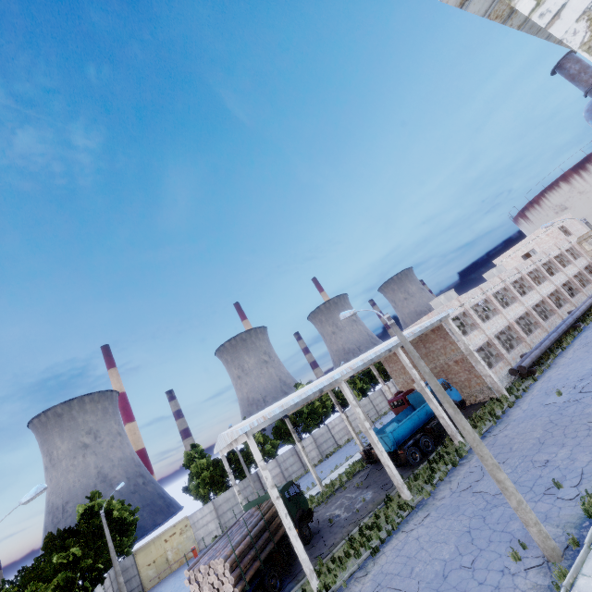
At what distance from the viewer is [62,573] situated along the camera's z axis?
25.0 meters

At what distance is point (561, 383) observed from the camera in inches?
824

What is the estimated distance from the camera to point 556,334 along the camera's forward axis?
2939 centimetres

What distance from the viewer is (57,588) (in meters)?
24.9

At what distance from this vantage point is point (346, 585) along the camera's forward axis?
1346cm

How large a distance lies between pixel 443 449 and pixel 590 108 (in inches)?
857

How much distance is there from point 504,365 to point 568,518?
2046 cm

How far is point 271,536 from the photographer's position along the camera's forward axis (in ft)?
56.3

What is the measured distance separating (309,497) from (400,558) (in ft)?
55.7

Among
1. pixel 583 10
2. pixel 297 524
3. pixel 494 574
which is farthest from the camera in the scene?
pixel 297 524

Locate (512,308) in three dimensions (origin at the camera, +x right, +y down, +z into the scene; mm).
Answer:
(24068, 1386, 32844)

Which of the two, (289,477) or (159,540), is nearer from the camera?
(159,540)

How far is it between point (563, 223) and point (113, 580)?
253 feet

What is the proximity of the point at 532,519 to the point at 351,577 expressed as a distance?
9.07 m

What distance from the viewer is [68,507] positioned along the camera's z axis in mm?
78062

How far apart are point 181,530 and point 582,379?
4078 cm

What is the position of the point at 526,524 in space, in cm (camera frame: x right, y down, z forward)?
(730, 722, 937)

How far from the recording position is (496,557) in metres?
10.4

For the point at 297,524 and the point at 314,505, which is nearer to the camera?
the point at 297,524

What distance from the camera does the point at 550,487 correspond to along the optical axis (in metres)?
12.0

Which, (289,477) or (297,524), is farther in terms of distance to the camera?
(289,477)

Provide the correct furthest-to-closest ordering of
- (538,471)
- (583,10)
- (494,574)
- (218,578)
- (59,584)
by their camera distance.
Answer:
(59,584)
(218,578)
(538,471)
(494,574)
(583,10)

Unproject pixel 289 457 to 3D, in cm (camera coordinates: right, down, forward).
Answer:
(-96, 2236, 4100)
